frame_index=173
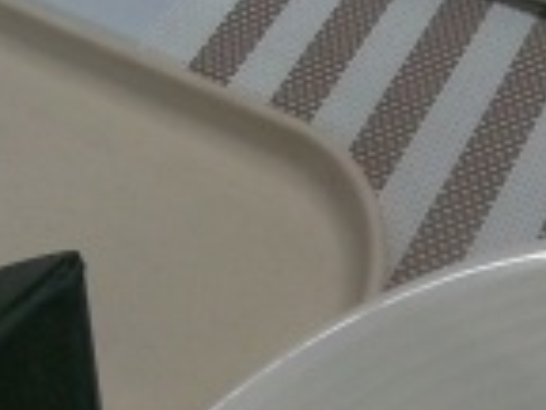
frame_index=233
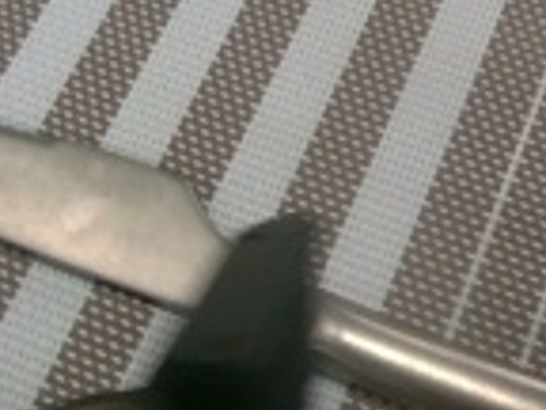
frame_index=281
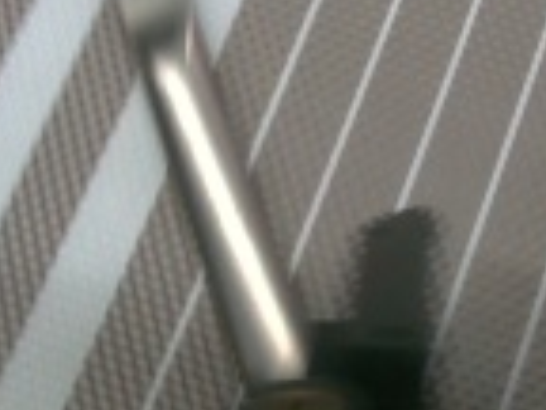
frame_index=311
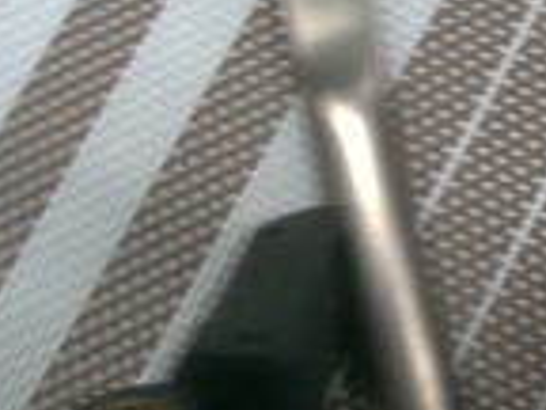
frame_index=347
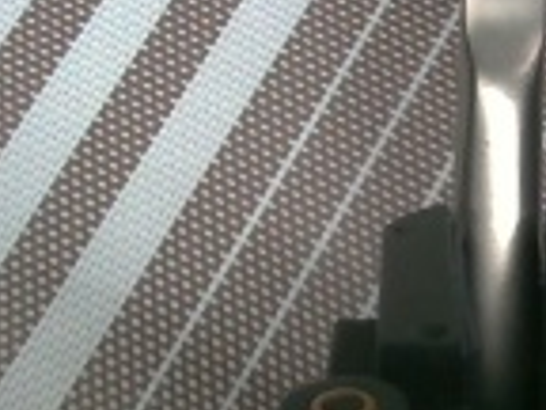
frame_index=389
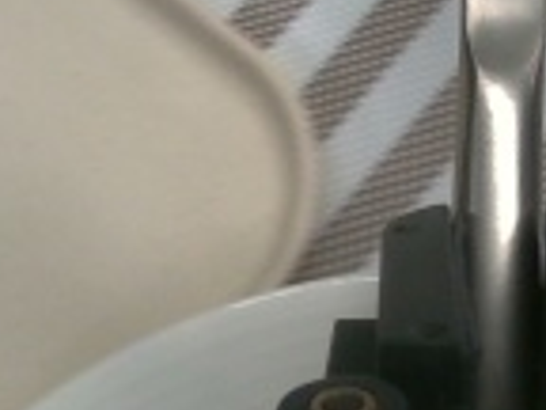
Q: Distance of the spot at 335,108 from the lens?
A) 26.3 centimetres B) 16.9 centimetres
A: B
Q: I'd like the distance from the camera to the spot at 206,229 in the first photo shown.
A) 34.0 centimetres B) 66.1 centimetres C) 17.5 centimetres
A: C
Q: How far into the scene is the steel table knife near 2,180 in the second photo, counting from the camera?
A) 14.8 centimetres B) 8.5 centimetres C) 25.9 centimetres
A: A
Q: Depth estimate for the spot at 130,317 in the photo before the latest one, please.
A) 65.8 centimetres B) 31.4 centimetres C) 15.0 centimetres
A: C
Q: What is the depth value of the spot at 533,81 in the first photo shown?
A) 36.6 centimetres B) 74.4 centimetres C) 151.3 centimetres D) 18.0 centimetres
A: D
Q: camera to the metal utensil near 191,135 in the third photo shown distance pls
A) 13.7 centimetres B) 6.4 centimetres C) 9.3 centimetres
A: A
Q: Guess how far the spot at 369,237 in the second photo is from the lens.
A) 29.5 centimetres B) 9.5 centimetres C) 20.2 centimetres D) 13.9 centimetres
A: D
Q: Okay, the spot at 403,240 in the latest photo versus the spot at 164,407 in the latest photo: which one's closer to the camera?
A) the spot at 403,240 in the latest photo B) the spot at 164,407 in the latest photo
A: A
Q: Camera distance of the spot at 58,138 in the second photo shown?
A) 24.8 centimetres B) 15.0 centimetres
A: B
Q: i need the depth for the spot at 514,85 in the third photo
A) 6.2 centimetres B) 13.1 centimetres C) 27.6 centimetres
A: B
